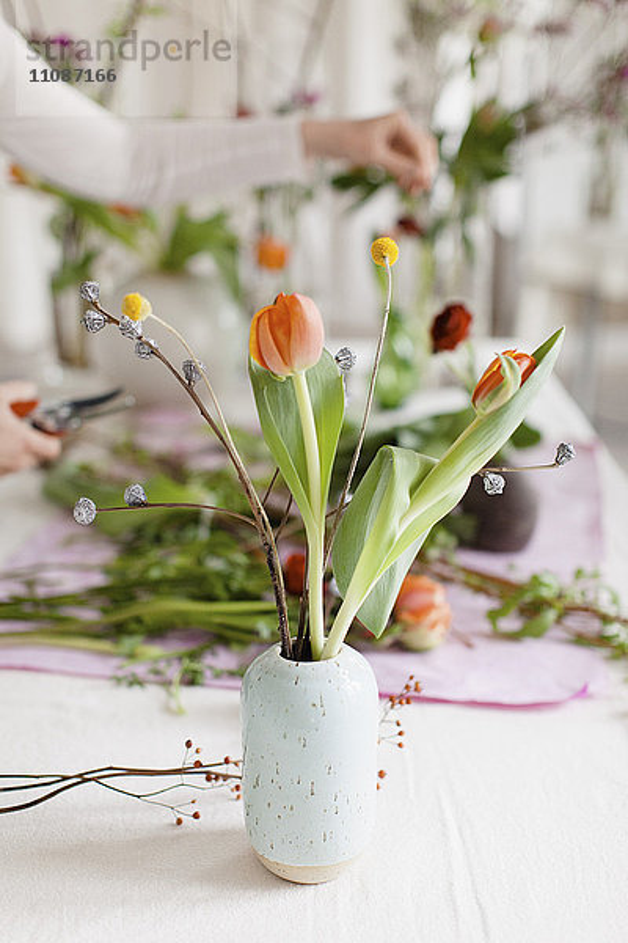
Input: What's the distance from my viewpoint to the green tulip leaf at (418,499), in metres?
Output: 0.84
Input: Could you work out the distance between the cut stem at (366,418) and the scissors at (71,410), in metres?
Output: 0.69
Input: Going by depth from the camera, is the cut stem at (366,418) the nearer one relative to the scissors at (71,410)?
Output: Yes.
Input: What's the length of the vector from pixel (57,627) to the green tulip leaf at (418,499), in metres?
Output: 0.47
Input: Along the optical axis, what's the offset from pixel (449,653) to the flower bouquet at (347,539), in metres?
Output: -0.32
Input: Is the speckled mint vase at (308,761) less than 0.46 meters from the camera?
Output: No.
